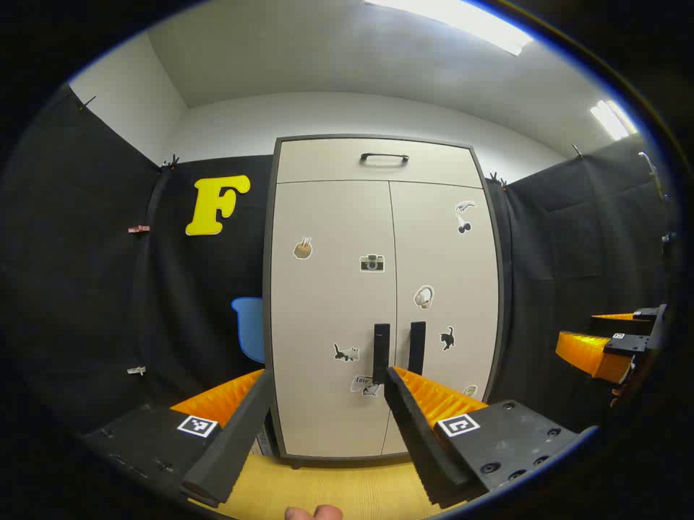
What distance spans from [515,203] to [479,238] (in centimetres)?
86.4

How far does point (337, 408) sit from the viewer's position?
0.42 m

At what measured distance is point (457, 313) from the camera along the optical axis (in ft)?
1.48

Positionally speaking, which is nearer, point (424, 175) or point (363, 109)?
point (424, 175)

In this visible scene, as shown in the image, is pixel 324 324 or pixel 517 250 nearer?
pixel 324 324

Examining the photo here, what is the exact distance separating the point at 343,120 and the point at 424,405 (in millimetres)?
1742

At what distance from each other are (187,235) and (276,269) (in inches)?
26.13

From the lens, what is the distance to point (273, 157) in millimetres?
514

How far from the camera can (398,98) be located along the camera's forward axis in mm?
1454

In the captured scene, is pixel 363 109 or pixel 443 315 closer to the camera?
pixel 443 315

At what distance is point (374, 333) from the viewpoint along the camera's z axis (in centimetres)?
41.3

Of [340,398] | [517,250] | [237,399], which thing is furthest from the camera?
[517,250]

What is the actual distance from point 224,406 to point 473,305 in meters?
0.50

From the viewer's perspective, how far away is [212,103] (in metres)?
1.28

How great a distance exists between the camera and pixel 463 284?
0.46 meters

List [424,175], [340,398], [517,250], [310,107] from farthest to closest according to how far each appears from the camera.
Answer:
[310,107], [517,250], [424,175], [340,398]

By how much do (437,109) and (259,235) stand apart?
6.133 ft

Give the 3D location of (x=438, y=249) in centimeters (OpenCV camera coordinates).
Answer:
(19.9, -2.6, 47.4)

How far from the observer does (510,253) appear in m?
0.93

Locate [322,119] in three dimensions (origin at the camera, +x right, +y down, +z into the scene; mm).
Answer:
(-153, -1121, 1338)

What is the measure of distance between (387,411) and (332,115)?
6.028 feet

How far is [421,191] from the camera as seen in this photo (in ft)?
1.65

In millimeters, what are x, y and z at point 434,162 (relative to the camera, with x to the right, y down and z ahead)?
(231, -288, 524)
